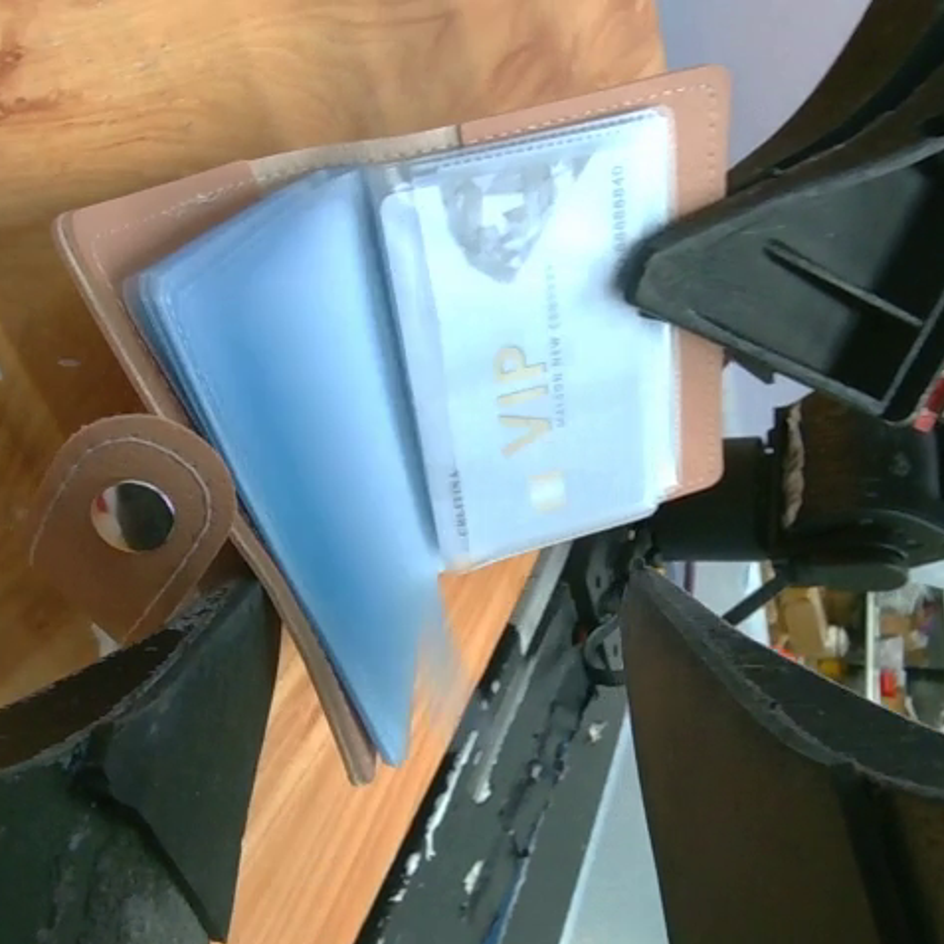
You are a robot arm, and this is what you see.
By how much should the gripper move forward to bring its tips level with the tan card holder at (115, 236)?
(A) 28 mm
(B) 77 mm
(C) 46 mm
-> (A)
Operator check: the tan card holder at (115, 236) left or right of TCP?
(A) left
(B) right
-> (A)
